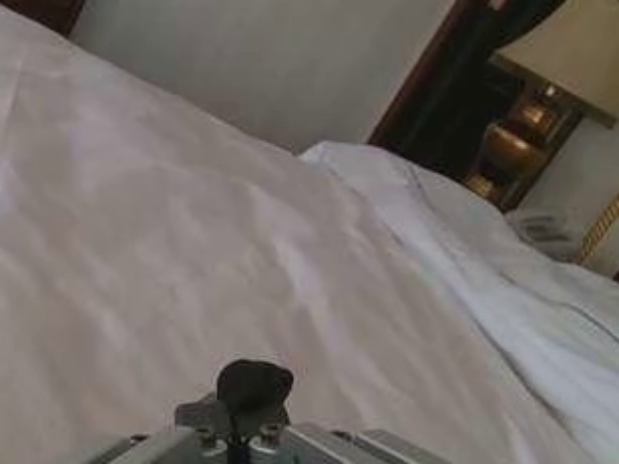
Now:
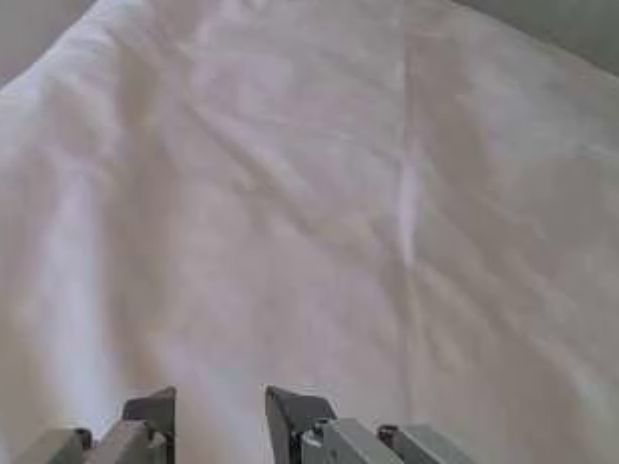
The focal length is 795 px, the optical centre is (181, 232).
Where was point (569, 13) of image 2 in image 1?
[207, 67]
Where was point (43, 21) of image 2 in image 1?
out of view
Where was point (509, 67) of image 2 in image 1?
[112, 103]
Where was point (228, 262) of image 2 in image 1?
out of view
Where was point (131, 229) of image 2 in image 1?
out of view
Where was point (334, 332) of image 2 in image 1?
out of view
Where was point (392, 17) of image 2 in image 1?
[12, 57]
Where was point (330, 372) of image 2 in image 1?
out of view
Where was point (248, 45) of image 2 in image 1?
out of view
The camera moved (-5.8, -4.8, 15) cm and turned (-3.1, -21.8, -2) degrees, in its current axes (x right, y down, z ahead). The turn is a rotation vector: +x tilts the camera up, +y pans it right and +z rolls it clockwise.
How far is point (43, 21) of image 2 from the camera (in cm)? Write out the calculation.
In image 1: out of view, so can't triangulate
Depth by eye ≈ 110.2 cm
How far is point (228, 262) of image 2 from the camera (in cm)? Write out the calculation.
In image 1: out of view, so can't triangulate
Depth by eye ≈ 44.8 cm
